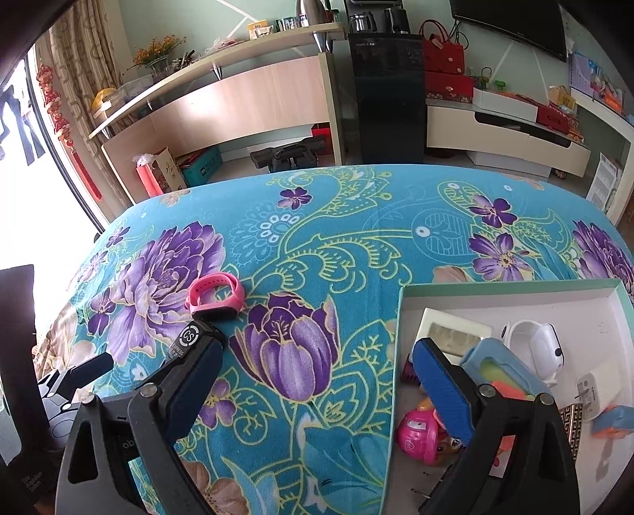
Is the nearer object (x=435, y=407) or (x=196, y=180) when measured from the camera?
(x=435, y=407)

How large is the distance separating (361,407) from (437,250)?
0.511 ft

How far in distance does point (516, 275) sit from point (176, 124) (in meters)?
1.74

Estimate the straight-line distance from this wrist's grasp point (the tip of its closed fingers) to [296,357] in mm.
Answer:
56

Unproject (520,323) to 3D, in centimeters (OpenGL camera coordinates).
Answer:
(14.7, -3.7, -12.7)

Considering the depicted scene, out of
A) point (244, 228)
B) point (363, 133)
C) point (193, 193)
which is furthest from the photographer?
point (363, 133)

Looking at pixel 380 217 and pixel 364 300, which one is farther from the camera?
pixel 380 217

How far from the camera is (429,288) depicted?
0.523 ft

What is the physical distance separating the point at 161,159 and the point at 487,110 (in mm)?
1773

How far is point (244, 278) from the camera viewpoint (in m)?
0.23

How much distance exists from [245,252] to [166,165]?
4.208ft

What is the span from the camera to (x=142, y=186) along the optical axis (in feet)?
3.69

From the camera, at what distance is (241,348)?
18.5 centimetres

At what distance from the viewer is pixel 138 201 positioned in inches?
44.28

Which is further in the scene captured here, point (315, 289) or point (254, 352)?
point (315, 289)

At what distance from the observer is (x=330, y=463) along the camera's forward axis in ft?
0.39

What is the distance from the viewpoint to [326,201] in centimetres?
27.5

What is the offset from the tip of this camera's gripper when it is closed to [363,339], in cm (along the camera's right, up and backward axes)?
(3.4, -1.4, -4.5)

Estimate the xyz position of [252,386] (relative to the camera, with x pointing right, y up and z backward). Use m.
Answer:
(-0.048, -0.086, -0.163)

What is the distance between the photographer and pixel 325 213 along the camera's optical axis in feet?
0.87

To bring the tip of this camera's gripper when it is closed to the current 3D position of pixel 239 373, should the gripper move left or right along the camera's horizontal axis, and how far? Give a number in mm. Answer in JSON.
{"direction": "left", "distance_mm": 61}

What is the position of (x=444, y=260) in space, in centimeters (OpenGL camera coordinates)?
(11.9, 1.1, -20.1)

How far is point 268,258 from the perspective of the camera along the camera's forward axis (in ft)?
0.78

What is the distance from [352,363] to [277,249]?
0.14m

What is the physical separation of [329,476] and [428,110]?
4.179ft

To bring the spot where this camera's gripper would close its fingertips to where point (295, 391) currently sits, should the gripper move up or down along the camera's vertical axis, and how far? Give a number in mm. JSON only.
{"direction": "down", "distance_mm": 48}

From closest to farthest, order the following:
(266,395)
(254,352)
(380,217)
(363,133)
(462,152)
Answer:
1. (266,395)
2. (254,352)
3. (380,217)
4. (363,133)
5. (462,152)
